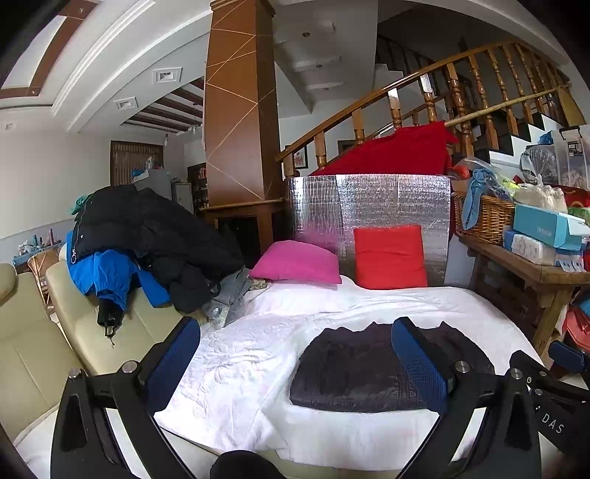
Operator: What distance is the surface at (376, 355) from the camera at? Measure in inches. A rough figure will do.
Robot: Close to 21in.
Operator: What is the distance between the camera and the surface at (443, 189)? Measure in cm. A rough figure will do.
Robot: Looks like 108cm.
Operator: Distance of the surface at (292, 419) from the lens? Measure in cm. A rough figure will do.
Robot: About 42cm.
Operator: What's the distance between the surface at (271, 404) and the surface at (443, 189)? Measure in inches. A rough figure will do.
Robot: My estimate is 53in.
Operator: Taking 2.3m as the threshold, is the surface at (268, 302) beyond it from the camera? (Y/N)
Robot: N
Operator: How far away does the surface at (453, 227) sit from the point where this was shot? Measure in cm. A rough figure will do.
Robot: Around 114cm.
